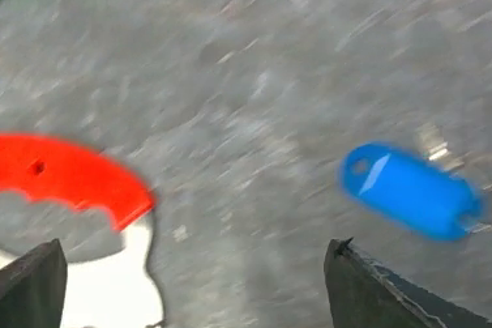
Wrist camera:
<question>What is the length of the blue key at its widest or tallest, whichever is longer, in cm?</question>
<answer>4.8</answer>
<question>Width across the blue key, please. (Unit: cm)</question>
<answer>2.3</answer>
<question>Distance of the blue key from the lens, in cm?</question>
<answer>19.0</answer>
